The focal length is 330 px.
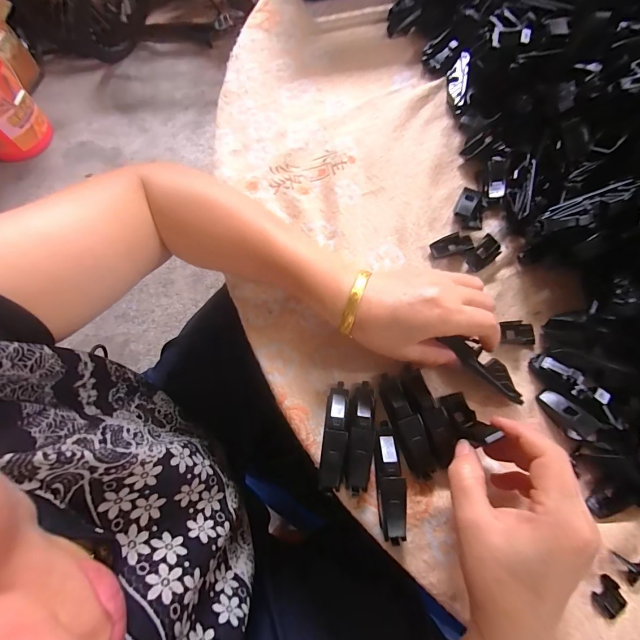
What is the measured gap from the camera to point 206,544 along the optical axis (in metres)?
0.274

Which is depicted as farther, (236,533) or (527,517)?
(236,533)

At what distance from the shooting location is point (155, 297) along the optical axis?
1.132m

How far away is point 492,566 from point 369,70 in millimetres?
482

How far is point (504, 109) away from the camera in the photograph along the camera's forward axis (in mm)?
324

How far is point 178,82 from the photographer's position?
143.2 centimetres

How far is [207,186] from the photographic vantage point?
0.282 m

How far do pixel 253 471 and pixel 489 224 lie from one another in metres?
0.439

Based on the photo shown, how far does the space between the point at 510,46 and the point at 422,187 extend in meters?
0.150

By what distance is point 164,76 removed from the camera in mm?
1452

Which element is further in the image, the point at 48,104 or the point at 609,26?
the point at 48,104

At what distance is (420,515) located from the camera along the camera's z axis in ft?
0.808

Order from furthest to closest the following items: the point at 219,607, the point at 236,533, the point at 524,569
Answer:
the point at 236,533 > the point at 219,607 > the point at 524,569

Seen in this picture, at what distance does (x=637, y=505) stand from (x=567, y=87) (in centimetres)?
34.9

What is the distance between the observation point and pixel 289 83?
0.386 metres

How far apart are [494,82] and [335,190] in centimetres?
19.1

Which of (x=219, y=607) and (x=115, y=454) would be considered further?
(x=219, y=607)

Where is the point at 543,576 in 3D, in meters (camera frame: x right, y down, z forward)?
(0.116, 0.133, 0.170)

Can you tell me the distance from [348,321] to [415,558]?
17.9 cm

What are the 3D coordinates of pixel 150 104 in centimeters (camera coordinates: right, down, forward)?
(-72.0, -91.2, 139.5)

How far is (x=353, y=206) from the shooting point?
32.8 centimetres

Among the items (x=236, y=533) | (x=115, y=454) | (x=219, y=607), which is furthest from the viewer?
(x=236, y=533)

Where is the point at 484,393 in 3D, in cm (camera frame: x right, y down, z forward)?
(13.5, 6.0, 26.9)
